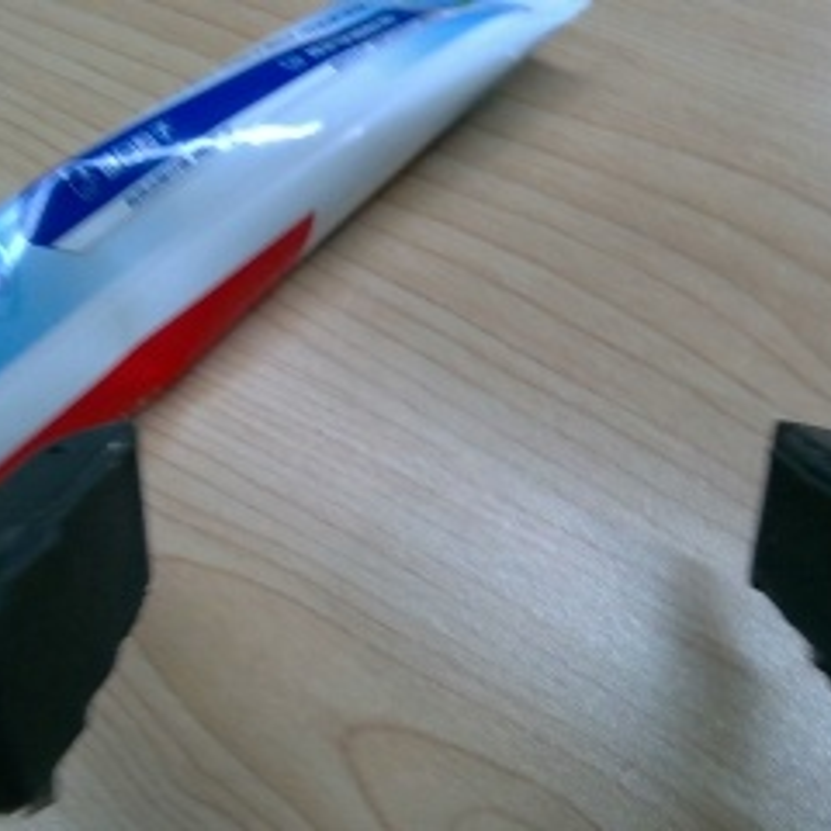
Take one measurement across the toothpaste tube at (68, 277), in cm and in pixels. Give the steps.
Physical size ≈ 4.0 cm
Opposite edges: (11, 202), (154, 390)
Size in pixels = sqrt((154 - 11)^2 + (390 - 202)^2) = 236 px
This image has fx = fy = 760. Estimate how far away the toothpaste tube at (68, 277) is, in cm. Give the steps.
Distance = focal length * physical size / size in pixels = 760 * 4.0 / 236 = 12.9 cm
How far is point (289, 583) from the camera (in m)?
0.13
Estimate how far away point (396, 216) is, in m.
0.16
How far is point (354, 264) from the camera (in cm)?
15.7
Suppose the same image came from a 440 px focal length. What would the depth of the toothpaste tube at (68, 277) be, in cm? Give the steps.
Distance = focal length * physical size / size in pixels = 440 * 4.0 / 236 = 7.5 cm
